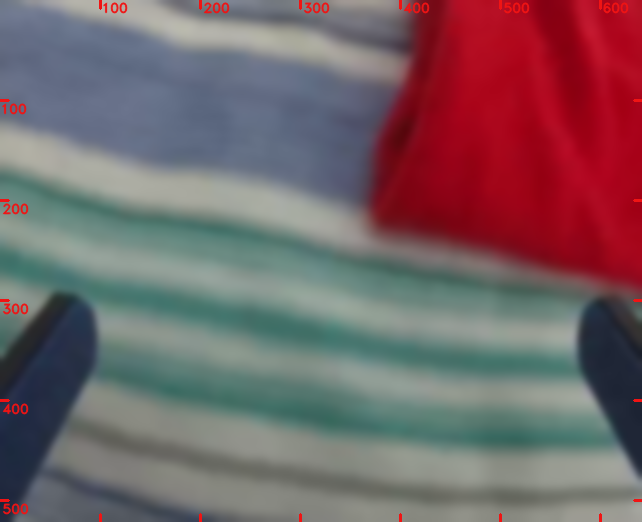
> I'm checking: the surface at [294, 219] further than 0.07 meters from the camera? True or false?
true
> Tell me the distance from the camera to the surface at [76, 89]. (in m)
0.161 meters
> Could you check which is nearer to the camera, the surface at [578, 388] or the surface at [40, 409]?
the surface at [40, 409]
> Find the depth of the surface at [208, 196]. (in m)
0.156 meters
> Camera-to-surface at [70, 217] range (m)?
0.148 meters
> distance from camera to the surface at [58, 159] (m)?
0.153 meters
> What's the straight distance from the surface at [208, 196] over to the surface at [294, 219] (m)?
0.024 meters
